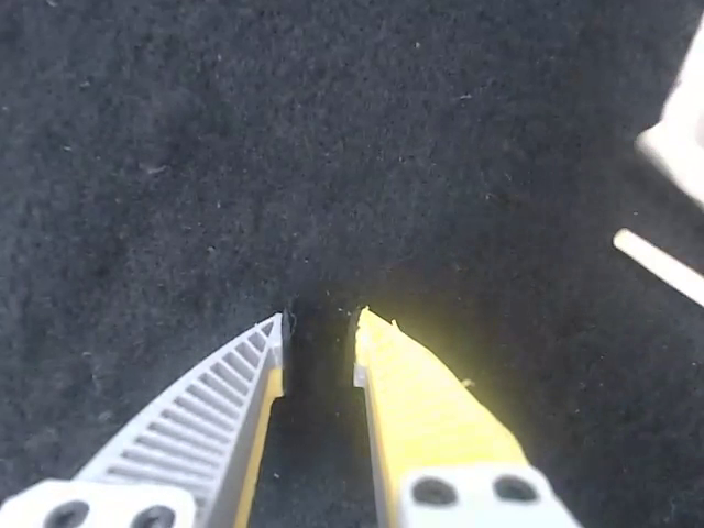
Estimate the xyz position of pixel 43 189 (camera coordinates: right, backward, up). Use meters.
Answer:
(-0.068, -0.116, 0.016)

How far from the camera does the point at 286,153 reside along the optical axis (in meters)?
0.122

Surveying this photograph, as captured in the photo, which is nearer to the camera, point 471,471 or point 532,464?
point 471,471

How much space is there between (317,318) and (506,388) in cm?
5.2

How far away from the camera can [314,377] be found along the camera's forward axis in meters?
0.125

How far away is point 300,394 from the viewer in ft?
0.409

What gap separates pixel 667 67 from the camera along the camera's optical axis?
0.429 feet

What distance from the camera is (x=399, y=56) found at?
0.407ft

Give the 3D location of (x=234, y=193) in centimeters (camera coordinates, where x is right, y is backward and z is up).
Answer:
(-2.5, -12.1, 1.6)

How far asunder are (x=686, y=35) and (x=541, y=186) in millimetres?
56

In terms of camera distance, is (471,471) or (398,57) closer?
(471,471)

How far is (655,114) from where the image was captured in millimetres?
131

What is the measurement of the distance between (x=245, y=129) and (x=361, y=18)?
0.039 meters

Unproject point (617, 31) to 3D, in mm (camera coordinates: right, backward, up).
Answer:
(72, -129, 58)

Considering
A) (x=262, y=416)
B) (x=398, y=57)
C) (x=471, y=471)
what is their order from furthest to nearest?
(x=398, y=57), (x=262, y=416), (x=471, y=471)

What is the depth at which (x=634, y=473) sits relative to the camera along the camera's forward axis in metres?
0.133

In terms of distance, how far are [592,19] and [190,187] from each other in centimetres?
11.0

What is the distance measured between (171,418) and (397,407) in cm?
4.1

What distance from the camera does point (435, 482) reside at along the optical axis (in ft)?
0.243

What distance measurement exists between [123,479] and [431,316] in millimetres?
77

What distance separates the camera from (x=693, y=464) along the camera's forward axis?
13.6 cm

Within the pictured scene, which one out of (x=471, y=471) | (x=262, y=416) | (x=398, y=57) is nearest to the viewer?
(x=471, y=471)
